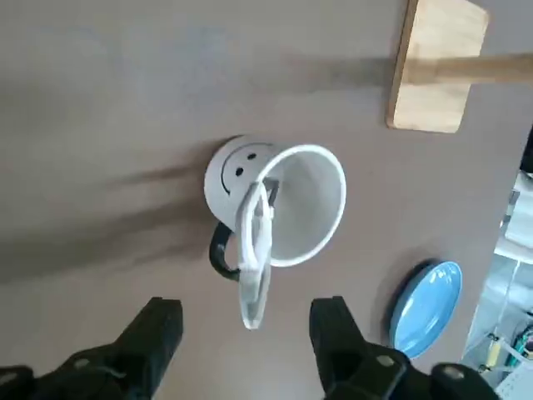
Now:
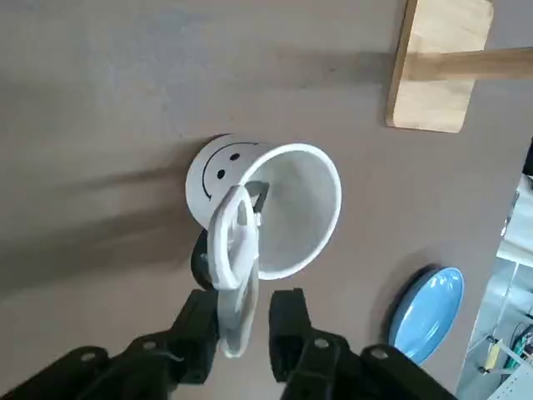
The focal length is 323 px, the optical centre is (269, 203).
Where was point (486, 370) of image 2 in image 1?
[487, 367]
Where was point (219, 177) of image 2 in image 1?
[237, 174]
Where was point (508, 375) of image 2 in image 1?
[509, 372]
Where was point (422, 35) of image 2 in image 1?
[421, 41]
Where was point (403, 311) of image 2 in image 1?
[403, 303]
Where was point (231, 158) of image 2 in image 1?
[248, 158]
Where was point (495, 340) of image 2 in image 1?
[496, 338]
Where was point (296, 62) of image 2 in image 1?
[303, 69]
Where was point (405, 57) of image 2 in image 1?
[405, 62]
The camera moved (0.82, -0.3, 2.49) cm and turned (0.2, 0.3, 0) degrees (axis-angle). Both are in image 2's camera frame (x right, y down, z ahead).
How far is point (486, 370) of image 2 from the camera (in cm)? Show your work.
In image 1: (487, 367)
Lens distortion: small
Corrected for the turn = (487, 367) rotated by (-0.2, -0.3, 0) degrees = (485, 368)
Shift in y = 368 - 370 = -2 px, too small to triangulate
Depth ≈ 336.5 cm
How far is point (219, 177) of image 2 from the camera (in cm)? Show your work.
In image 1: (237, 174)
Lens distortion: small
Corrected for the turn = (237, 174) rotated by (-0.2, -0.3, 0) degrees = (235, 175)
Shift in x = 235 - 219 = 16 px
Pixels from centre = 235 - 269 = -34 px
Depth = (focal length · move right - pixels from centre · move ahead) / shift = (323 · 0.82 - (-34) · 2.49) / 16 = (264.86 - (-84.66)) / 16 = 349.52 / 16 = 21.8 cm
